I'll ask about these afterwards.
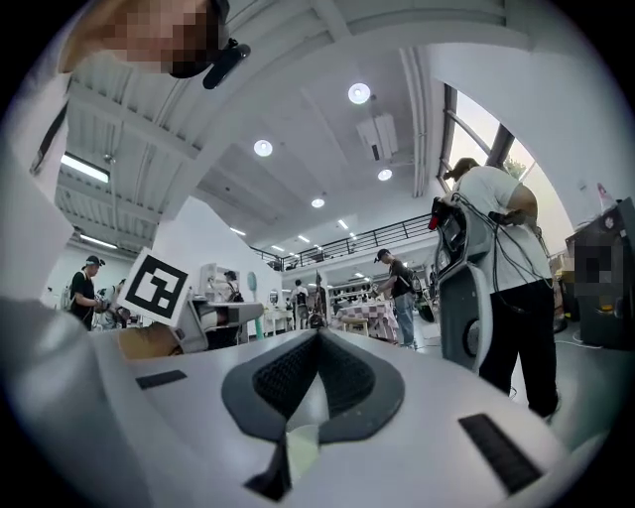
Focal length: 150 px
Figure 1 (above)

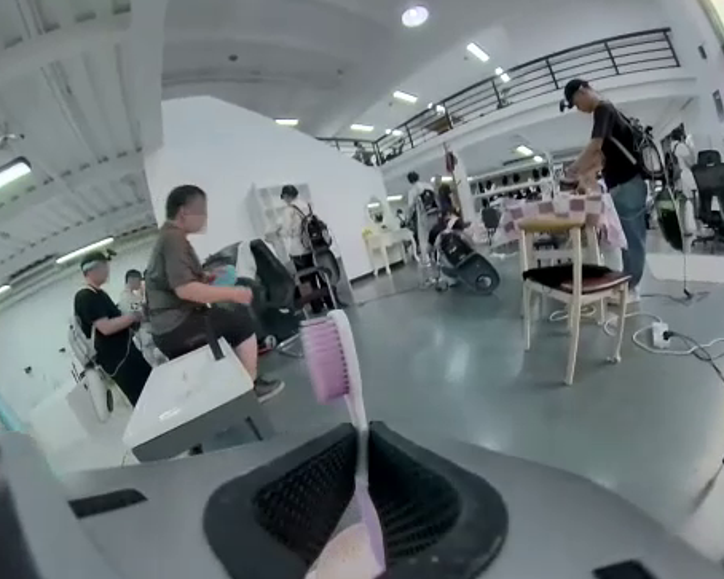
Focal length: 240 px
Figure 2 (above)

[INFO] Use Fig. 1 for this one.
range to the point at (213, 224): 3.49 m
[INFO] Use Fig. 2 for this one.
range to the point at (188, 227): 1.13 m
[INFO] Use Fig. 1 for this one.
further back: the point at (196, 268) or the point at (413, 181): The point at (413, 181)
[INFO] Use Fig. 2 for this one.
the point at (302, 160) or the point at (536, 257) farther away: The point at (302, 160)
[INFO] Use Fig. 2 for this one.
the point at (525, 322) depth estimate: 1.14 m
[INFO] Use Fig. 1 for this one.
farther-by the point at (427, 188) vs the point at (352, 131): 0.96 m
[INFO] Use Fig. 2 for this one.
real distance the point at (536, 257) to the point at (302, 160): 3.71 m
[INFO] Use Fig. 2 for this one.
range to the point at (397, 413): 0.98 m
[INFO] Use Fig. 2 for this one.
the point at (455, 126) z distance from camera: 4.59 m
